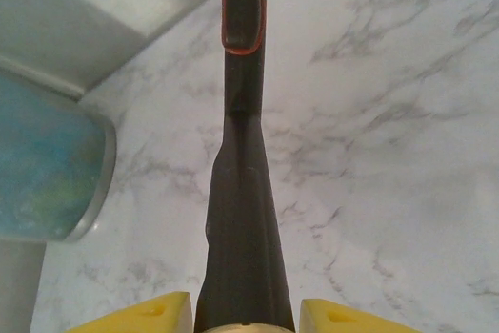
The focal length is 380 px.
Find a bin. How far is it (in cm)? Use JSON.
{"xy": [14, 162], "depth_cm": 44.3}
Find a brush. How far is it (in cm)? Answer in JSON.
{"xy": [245, 186], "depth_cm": 11.2}
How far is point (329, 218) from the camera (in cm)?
27.4
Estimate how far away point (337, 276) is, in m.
0.258
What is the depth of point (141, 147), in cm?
50.1
